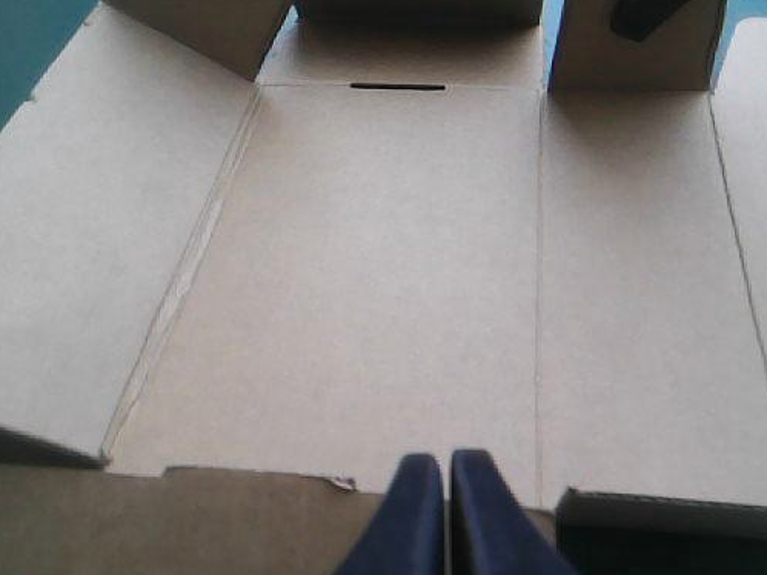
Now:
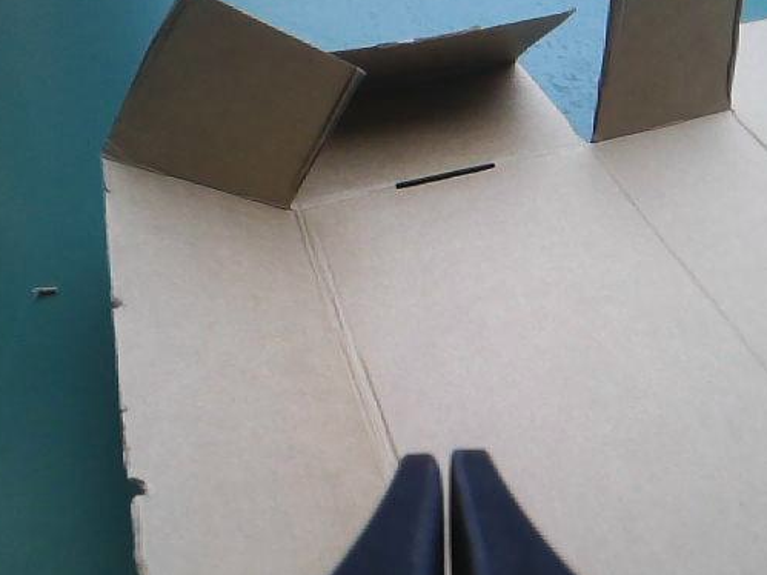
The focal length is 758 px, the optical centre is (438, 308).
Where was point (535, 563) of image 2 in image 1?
on the gripper
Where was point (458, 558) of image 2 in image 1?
on the gripper
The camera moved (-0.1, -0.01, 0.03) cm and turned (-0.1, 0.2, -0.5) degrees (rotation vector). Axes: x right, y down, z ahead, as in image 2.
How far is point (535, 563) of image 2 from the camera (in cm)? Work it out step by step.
In image 1: it moves with the camera, so can't triangulate
Depth ≈ 8.3 cm
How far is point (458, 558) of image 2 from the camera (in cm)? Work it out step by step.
In image 1: it moves with the camera, so can't triangulate
Depth ≈ 9.8 cm
